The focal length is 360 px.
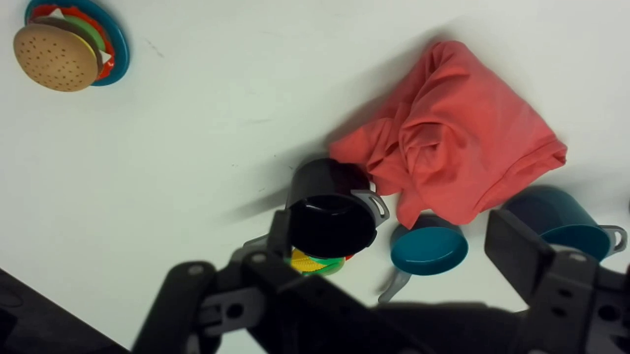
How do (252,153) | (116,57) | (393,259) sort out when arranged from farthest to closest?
(393,259)
(252,153)
(116,57)

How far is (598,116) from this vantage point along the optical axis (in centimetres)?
44.3

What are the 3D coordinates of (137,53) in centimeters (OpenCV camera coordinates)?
(-19.8, -13.9, 39.9)

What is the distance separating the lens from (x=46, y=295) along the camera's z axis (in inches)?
27.12

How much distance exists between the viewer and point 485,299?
0.69 m

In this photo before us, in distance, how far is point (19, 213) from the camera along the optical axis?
21.71 inches

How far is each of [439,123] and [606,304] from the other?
0.26 m

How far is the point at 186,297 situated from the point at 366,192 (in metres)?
0.33

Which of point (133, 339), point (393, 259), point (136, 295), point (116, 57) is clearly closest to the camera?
point (116, 57)

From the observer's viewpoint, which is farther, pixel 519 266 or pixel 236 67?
pixel 236 67

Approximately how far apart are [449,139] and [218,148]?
0.29 m

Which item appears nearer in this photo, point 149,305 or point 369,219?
point 369,219

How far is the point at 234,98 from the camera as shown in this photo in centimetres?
43.1

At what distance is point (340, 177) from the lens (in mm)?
433

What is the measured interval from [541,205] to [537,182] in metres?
0.04

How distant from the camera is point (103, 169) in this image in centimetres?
50.1

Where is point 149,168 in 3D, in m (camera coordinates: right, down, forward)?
(-0.231, -0.014, 0.498)

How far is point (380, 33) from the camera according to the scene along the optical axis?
0.38 m

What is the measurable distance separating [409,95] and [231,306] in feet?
1.12

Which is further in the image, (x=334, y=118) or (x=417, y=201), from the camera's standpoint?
(x=417, y=201)

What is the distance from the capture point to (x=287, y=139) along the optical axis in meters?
0.47

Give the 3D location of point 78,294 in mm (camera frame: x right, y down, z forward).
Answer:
(-454, 220, 687)

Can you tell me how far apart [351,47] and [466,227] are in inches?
13.38
